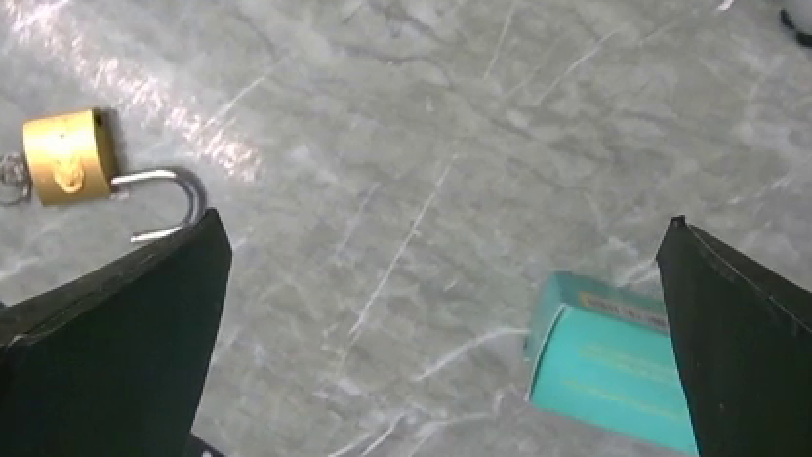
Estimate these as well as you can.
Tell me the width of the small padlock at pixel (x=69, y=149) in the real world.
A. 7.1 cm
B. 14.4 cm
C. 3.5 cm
C
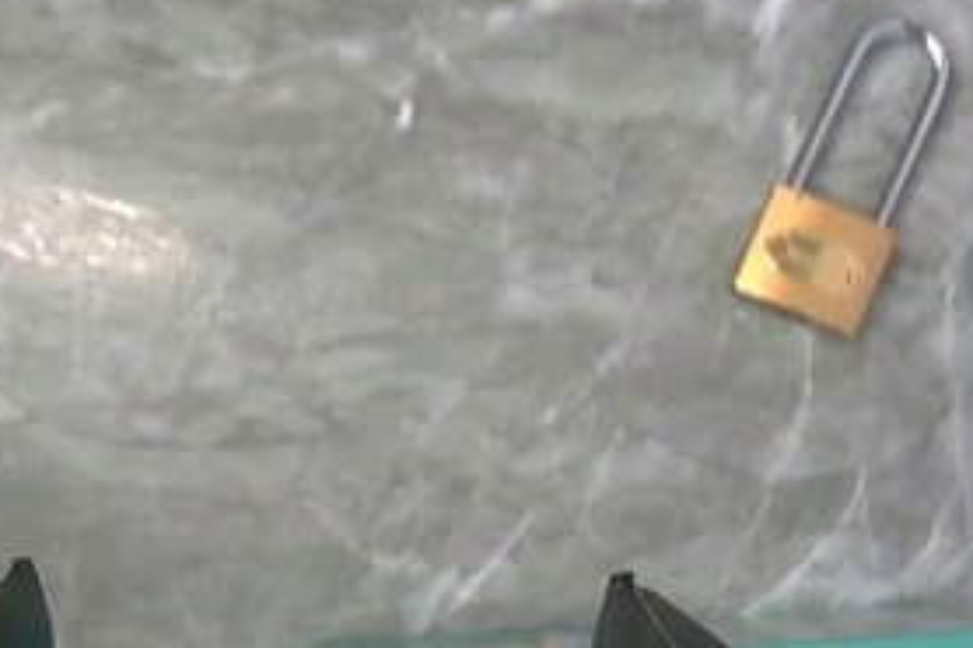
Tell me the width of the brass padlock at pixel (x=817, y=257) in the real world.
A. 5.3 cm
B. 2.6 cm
B
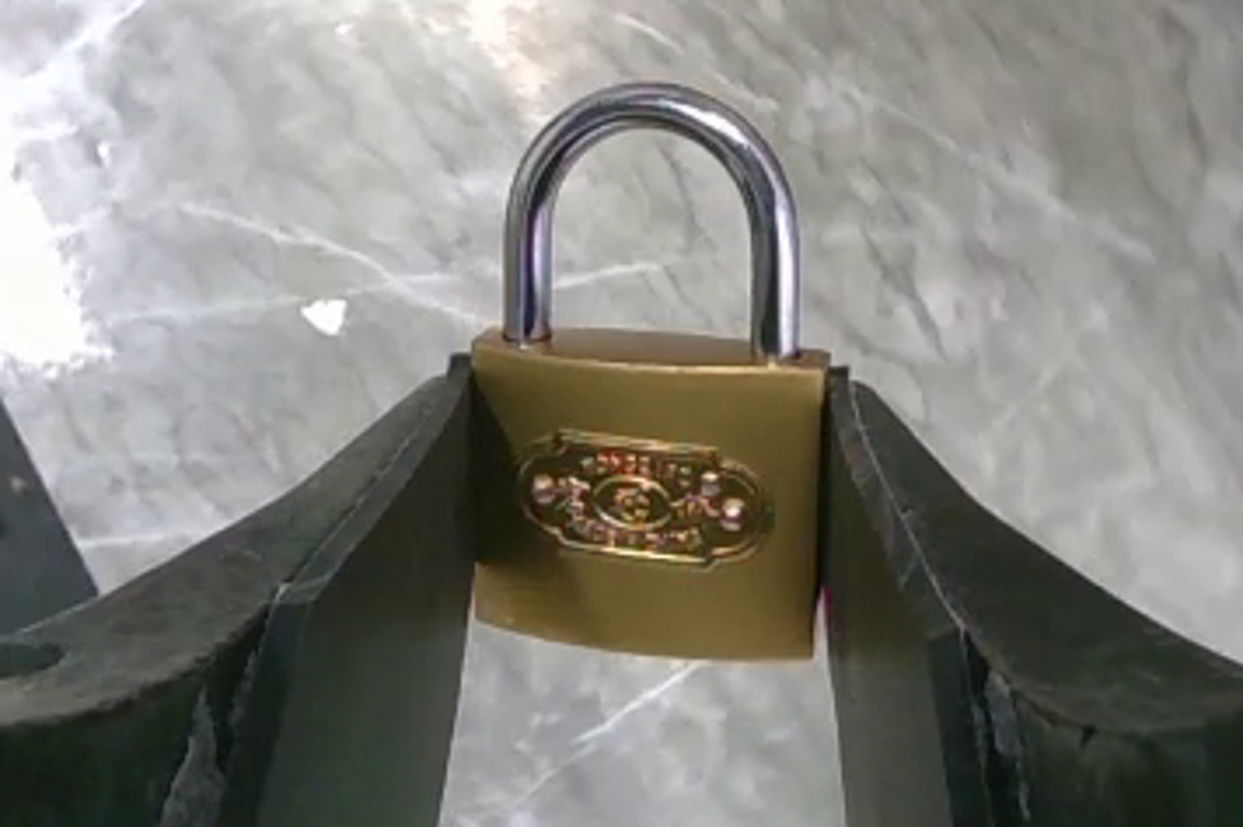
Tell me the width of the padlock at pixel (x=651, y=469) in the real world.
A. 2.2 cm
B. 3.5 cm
B
